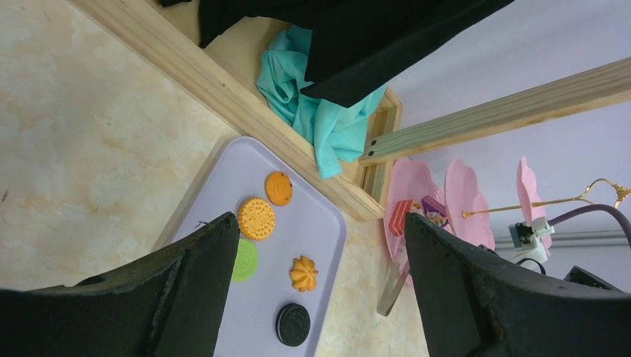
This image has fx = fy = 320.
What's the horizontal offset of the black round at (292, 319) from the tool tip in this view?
3 cm to the left
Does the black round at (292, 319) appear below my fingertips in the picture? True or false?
true
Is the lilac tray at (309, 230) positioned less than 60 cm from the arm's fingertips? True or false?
true
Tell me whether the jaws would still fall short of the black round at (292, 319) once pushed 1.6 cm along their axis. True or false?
true
